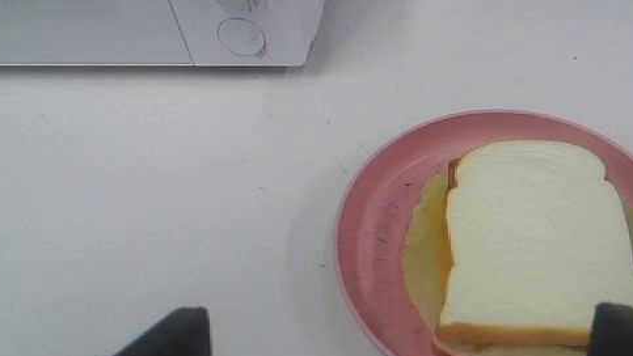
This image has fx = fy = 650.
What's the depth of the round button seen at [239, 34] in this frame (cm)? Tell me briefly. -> Its depth is about 51 cm.
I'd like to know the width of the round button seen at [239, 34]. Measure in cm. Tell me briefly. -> Probably around 3 cm.
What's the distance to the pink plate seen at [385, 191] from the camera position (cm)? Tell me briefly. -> 44 cm, roughly.
